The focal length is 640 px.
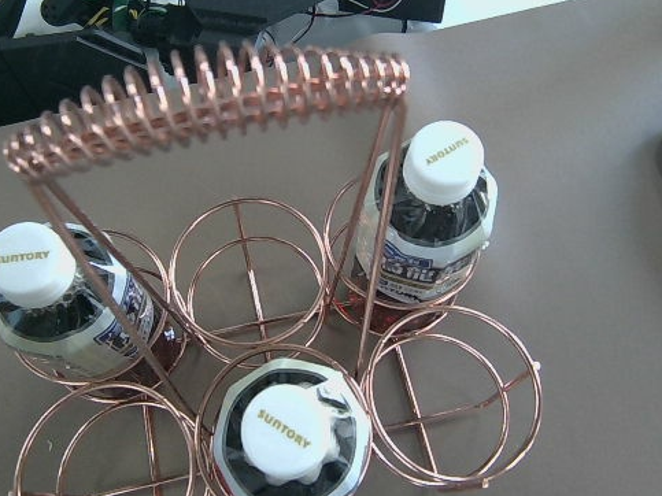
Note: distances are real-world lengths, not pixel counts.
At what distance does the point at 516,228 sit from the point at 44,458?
1.216 feet

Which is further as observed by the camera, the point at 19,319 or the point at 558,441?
the point at 558,441

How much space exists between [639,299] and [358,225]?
254 millimetres

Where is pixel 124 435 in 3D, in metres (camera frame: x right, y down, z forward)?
(-0.138, 0.125, 0.420)

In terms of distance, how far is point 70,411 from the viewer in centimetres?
42.4

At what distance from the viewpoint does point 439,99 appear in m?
0.53

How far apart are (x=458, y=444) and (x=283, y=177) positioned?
0.23m

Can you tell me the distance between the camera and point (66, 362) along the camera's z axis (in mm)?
275

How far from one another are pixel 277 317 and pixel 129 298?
6.83 inches

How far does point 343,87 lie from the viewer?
0.471 feet

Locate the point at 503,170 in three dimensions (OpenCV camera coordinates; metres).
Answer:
(0.135, -0.061, 0.509)

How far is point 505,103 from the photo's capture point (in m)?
0.53

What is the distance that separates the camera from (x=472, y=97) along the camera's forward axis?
0.54 meters

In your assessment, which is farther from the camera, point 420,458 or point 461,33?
point 461,33

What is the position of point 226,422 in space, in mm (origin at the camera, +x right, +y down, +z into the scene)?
(-42, 70, 253)

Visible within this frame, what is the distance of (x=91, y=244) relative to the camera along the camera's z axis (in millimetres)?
279

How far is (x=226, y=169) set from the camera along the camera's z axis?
502 millimetres

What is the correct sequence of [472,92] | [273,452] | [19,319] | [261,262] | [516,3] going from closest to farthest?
[273,452]
[19,319]
[261,262]
[472,92]
[516,3]

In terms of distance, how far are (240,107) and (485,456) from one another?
352 millimetres

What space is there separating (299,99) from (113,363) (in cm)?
21.3

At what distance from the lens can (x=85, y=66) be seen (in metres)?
0.52

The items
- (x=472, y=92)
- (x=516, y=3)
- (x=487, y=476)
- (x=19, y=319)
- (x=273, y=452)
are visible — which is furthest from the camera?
(x=516, y=3)

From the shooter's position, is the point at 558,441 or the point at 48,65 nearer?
the point at 558,441
